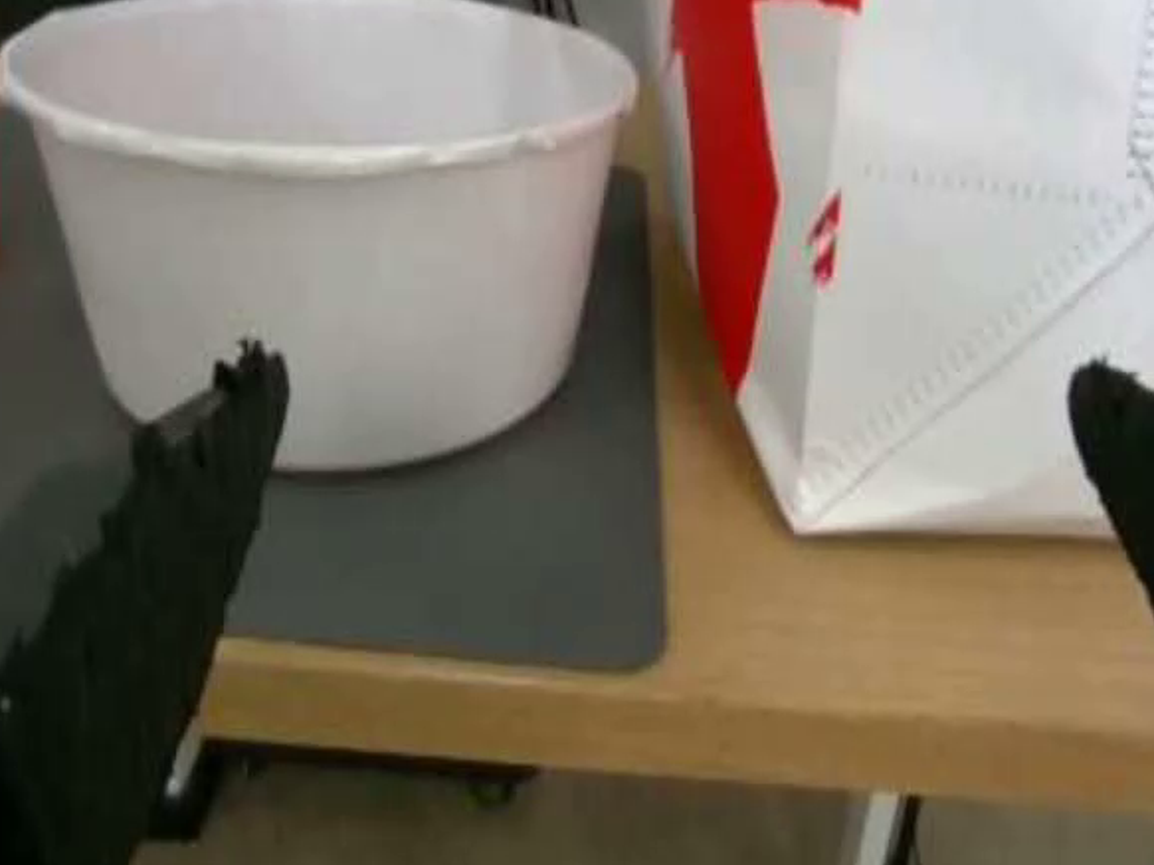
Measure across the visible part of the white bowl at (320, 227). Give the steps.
True size ≈ 18.1 cm
Edge pixels: (64, 227), (596, 227)
Size in pixels = 596 − 64 = 532 px
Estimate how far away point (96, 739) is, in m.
0.08
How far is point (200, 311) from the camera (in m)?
0.30
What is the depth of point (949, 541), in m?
0.35
